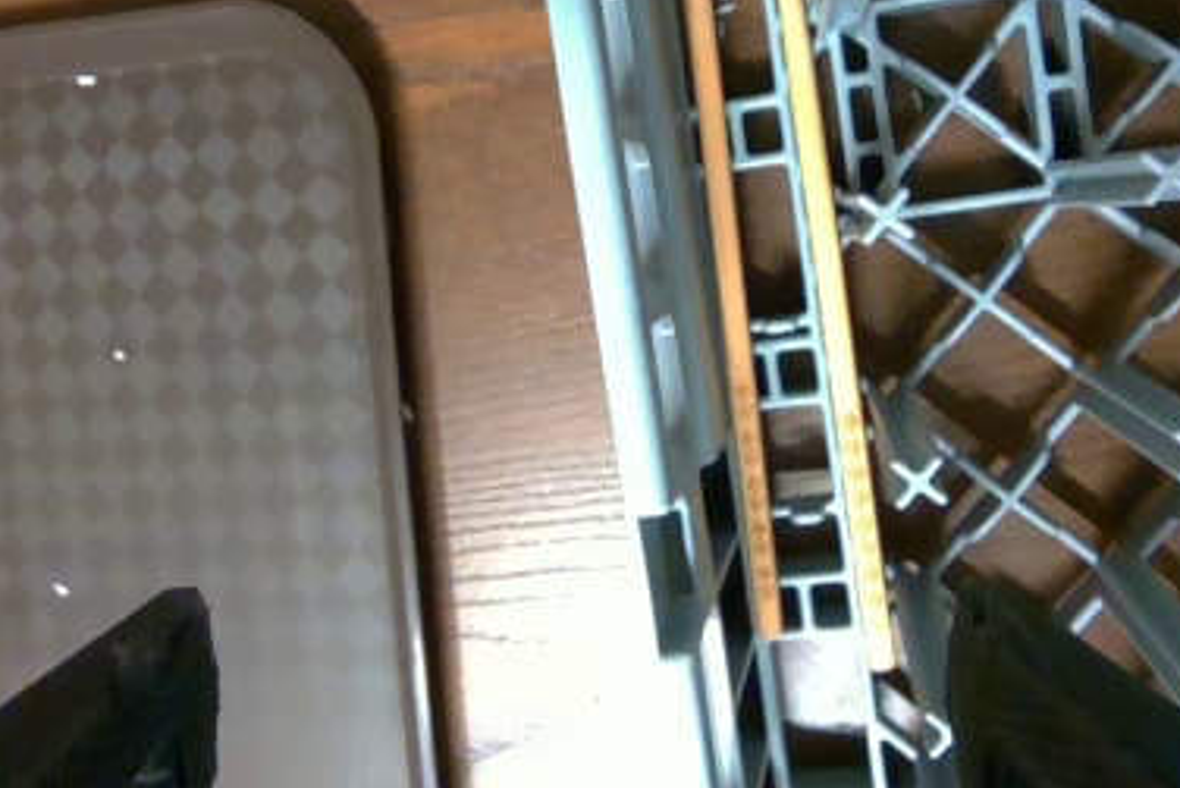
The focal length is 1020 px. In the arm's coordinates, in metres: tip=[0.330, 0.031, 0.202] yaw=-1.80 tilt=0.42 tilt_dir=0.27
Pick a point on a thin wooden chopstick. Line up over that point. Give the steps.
Thin wooden chopstick: at (713, 139)
Going straight down, the gripper lands at: (736, 384)
Offset right in the picture ≈ -0.007 m
Offset up in the picture ≈ 0.066 m
Picture right, in the arm's axes = (cos(yaw), sin(yaw)) = (cos(-1.80), sin(-1.80)) = (-0.227, -0.974)
Picture up, in the arm's axes = (-sin(yaw), cos(yaw)) = (0.974, -0.227)
Move = offset right × picture right + offset up × picture up = -0.007 × (-0.227, -0.974) + 0.066 × (0.974, -0.227) = (0.066, -0.008) m
Goal = tip + move = (0.330, 0.031) + (0.066, -0.008) = (0.396, 0.023) m
Length of the move = √(0.066² + (-0.008)²) = 0.066 m
Lined up to begin with (within 0.02 m)? 0.066 ≥ 0.02, so no
